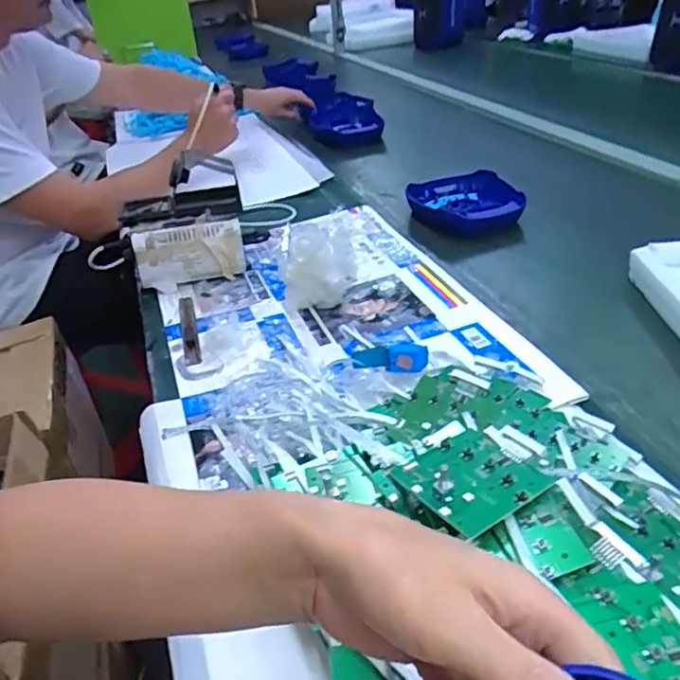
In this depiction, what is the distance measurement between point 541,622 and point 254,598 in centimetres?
11.3

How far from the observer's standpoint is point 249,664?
38.4cm

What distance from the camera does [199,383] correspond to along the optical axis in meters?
0.656

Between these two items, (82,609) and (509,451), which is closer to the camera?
(82,609)

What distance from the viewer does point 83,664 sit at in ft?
2.283

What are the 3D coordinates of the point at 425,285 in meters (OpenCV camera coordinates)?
(0.113, -0.072, 0.782)

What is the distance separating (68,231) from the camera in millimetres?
1153

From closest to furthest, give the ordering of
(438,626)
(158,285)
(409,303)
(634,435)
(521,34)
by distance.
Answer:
(438,626) → (634,435) → (409,303) → (158,285) → (521,34)

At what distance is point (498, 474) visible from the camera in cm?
39.5

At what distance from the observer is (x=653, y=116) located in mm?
1851

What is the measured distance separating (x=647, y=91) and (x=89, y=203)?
1.652 metres

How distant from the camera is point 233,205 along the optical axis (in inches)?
32.21

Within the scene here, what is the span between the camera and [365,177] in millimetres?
1322

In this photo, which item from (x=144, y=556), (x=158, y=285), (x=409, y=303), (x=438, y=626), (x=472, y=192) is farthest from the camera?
(x=472, y=192)

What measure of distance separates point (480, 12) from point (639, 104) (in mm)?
1055

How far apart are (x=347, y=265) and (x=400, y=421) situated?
0.360 meters

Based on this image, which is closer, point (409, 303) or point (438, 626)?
point (438, 626)

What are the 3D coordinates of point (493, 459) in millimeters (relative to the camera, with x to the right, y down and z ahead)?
(106, 82, 406)

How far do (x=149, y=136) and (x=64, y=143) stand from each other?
0.575 metres

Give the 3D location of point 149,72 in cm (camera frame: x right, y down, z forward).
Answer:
(-52.9, -74.2, 164.0)

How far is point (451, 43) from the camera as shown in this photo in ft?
7.658

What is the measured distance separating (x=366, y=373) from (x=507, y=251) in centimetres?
40.7

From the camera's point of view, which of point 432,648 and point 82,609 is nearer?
point 432,648
